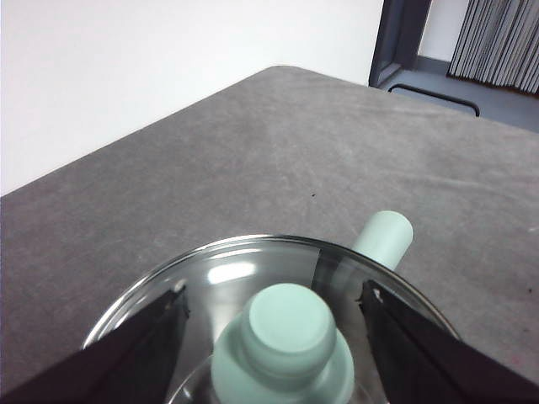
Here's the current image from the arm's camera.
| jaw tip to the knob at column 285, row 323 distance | 9mm |
